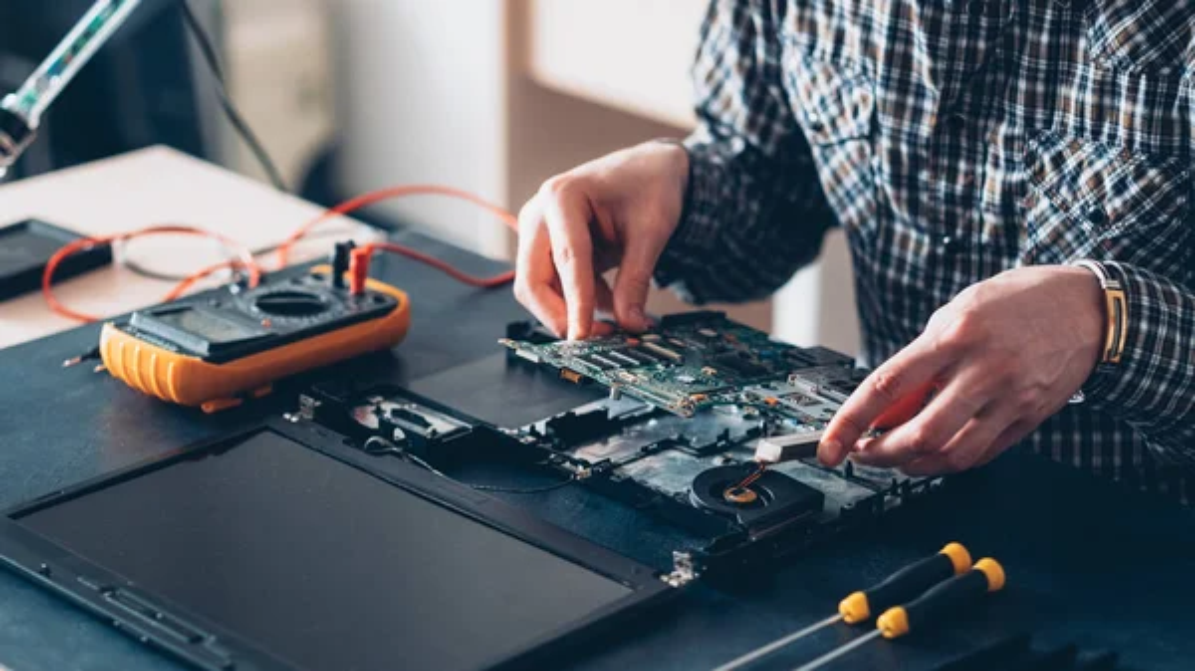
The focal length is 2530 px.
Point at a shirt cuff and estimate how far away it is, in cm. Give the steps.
Position in the image: (694, 218)
Opposite edges: (676, 289), (710, 148)
Apparent span = √((710 − 676)² + (289 − 148)²) = 145 px
True span ≈ 8.5 cm
Distance = focal length × true span ÷ apparent span = 2530 × 8.5 ÷ 145 = 148.3 cm
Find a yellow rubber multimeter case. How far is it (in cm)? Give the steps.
Position in the image: (251, 339)
Opposite edges: (104, 363), (407, 307)
Apparent span = √((407 − 104)² + (363 − 307)²) = 308 px
True span ≈ 16.0 cm
Distance = focal length × true span ÷ apparent span = 2530 × 16.0 ÷ 308 = 131.4 cm
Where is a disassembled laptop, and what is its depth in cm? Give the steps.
Position in the image: (666, 433)
Opposite edges: (313, 391), (935, 480)
Apparent span = √((935 − 313)² + (480 − 391)²) = 628 px
True span ≈ 30.2 cm
Distance = focal length × true span ÷ apparent span = 2530 × 30.2 ÷ 628 = 121.7 cm
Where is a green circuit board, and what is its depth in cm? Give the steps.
Position in the image: (702, 369)
Opposite edges: (502, 341), (849, 381)
Apparent span = √((849 − 502)² + (381 − 341)²) = 349 px
True span ≈ 17.1 cm
Distance = focal length × true span ÷ apparent span = 2530 × 17.1 ÷ 349 = 124.0 cm
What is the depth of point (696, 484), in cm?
116.8
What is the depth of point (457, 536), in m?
1.144
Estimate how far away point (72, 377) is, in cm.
133.6
